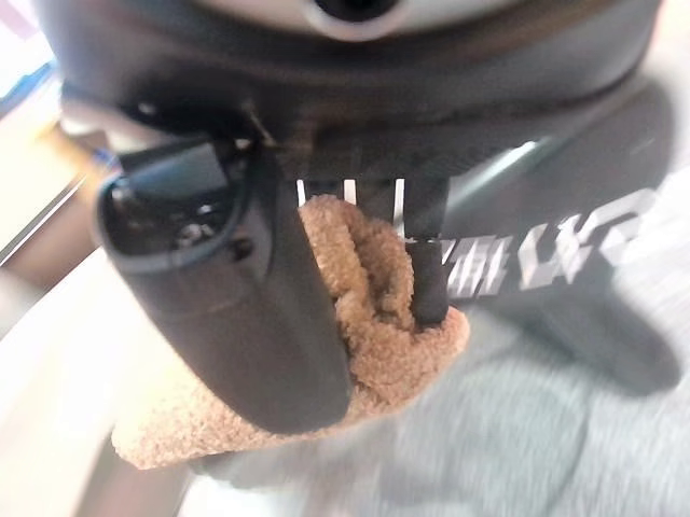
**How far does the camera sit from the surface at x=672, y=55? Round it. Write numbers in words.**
seventeen centimetres

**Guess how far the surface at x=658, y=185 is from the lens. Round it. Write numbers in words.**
fourteen centimetres

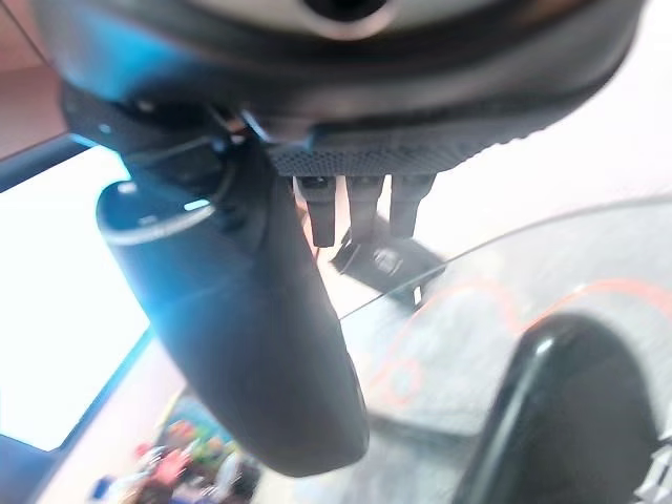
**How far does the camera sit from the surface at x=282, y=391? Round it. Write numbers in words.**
nine centimetres

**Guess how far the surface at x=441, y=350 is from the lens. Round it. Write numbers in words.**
thirty-seven centimetres

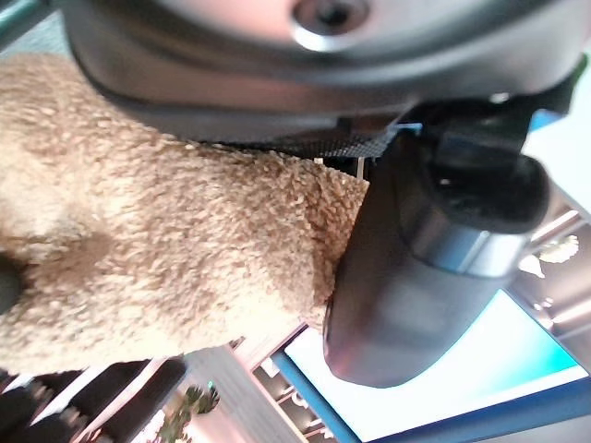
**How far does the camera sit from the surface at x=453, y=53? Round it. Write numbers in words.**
four centimetres

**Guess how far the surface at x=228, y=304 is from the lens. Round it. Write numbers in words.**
eight centimetres

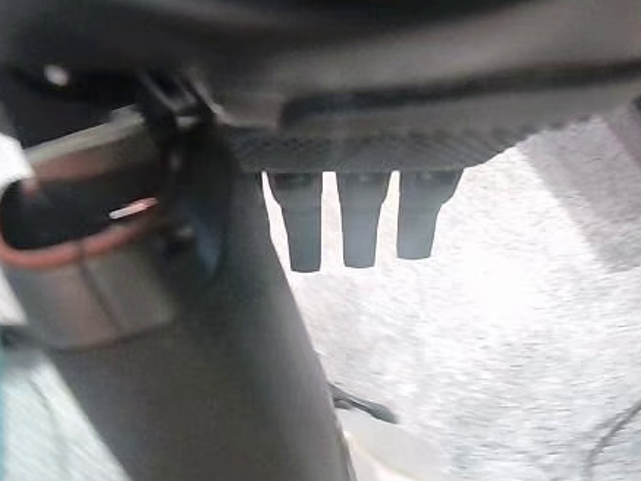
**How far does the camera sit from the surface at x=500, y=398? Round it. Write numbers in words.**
fifty-three centimetres

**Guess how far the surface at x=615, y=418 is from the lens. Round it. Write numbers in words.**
fifty-two centimetres

